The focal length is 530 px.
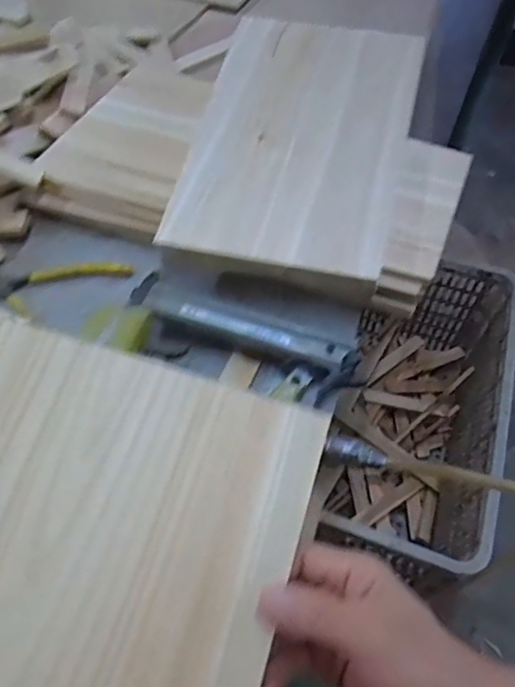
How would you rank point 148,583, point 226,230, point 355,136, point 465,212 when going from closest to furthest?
1. point 148,583
2. point 226,230
3. point 355,136
4. point 465,212

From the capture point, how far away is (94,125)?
1.935ft

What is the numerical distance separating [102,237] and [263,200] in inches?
7.05

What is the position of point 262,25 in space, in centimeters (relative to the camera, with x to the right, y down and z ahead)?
(0.6, -42.1, 69.8)

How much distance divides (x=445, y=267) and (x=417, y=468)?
1.342 feet

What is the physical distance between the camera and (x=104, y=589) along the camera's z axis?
268 millimetres

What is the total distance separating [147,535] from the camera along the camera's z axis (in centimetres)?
28.1

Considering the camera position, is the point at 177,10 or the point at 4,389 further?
the point at 177,10

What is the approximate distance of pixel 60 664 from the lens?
25.2 centimetres

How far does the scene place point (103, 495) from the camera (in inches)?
11.26

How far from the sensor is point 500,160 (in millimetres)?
1782

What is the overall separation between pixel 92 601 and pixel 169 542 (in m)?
0.046

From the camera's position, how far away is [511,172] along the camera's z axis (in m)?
1.784

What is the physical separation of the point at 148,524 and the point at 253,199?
12.66 inches

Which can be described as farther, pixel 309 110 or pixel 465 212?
pixel 465 212

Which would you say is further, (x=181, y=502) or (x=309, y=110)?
(x=309, y=110)

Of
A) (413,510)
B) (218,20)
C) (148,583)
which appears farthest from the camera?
(413,510)

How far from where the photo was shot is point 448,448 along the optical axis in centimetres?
113.9

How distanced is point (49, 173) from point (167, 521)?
1.405ft

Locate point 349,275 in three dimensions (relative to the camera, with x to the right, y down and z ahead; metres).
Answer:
(0.077, -0.057, 0.437)

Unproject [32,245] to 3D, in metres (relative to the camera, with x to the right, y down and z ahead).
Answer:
(-0.234, -0.102, 0.550)

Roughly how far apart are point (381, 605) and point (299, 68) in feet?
1.884

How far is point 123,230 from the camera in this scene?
1.819 ft
